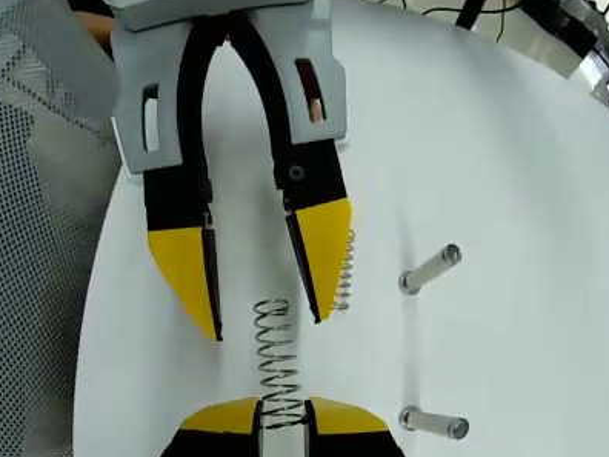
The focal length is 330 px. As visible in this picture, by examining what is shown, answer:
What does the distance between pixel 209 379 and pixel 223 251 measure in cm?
8.1

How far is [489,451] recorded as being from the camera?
16.5cm

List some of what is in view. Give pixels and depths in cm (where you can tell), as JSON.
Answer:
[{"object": "spring", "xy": [279, 359]}, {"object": "metal pin", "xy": [429, 266], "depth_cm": 17.7}]

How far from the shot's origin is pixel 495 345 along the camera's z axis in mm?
201

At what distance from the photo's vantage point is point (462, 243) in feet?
0.77

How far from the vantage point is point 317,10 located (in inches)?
4.18

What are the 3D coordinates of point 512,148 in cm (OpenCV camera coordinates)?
(23.3, -9.3, 30.1)

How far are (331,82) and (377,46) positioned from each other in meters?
0.29

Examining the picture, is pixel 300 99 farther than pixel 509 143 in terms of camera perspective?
No

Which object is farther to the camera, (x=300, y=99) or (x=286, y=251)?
(x=286, y=251)

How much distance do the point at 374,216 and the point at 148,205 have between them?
0.530 feet

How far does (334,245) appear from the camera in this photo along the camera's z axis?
0.392ft

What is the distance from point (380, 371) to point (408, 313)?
43mm

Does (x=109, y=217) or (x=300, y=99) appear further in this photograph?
(x=109, y=217)

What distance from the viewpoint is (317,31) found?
108 mm

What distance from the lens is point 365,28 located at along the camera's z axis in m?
0.35

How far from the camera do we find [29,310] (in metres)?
0.15

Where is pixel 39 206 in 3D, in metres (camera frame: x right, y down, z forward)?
(-0.181, -0.020, 0.169)
